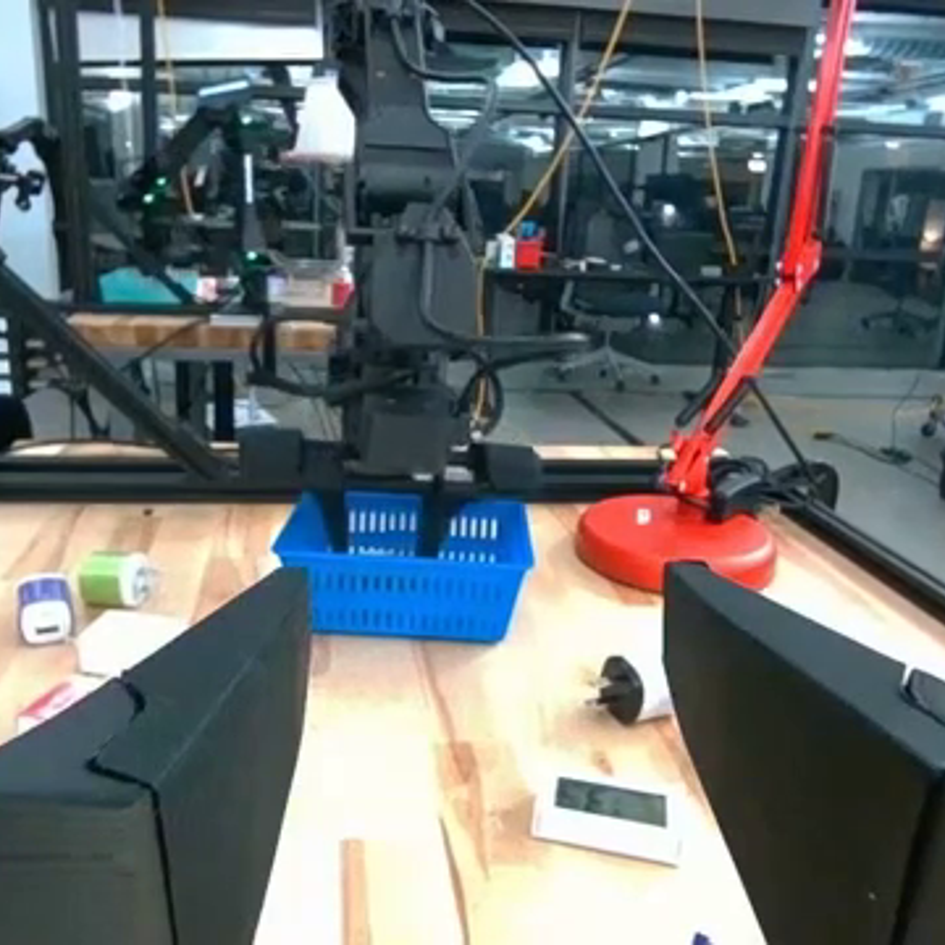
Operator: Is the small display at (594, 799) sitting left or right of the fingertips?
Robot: Right.
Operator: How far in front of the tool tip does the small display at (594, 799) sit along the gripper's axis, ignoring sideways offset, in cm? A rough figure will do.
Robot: 20 centimeters.
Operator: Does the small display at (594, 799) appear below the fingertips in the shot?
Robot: Yes.
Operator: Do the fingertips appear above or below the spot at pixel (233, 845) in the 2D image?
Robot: Above.
